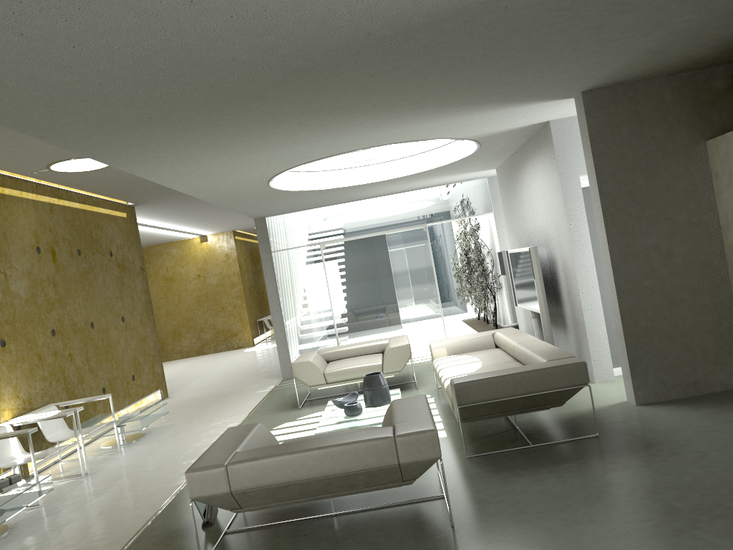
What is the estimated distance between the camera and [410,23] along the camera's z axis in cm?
316

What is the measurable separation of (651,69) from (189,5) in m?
3.89

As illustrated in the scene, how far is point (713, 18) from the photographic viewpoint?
3.98m

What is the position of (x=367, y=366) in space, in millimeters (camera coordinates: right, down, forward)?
(13, 1110, 7722)

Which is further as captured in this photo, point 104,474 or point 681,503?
point 104,474

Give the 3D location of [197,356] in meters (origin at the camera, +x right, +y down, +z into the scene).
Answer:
(-4.70, 2.28, 17.63)

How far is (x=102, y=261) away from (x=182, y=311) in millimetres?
8760

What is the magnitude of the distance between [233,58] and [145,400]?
7917 mm

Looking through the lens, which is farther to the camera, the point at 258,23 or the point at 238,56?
the point at 238,56

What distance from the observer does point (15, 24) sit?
2.46 m

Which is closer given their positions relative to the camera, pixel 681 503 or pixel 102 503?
pixel 681 503

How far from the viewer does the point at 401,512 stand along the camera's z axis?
3968mm

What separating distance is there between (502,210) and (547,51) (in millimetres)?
6451

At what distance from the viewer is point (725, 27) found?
4218 millimetres

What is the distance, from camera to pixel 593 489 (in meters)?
3.80

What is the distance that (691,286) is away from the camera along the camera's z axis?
536cm

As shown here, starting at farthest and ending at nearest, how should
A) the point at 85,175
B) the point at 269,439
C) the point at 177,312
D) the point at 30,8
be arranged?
the point at 177,312 > the point at 85,175 > the point at 269,439 > the point at 30,8

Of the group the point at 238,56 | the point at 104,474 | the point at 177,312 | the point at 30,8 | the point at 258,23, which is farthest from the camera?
the point at 177,312

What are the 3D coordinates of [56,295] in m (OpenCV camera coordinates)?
(-3.81, 0.25, 7.81)

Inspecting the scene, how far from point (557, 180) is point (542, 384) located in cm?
256

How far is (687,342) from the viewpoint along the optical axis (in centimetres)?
537

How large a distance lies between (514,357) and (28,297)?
5.40m

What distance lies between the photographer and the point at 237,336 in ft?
58.3
